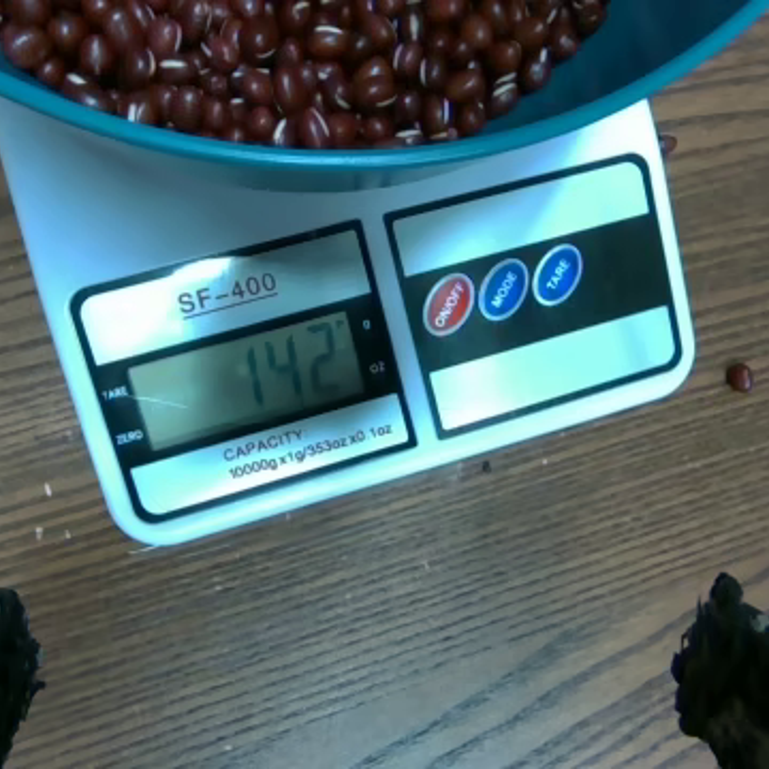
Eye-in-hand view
- What's the left/right, up/down, in/out move that gets the jaws onto the scale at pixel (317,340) in cm? Return JSON. Use signs: + is right and down and forward.
- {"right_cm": -1, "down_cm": -1, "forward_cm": 8}
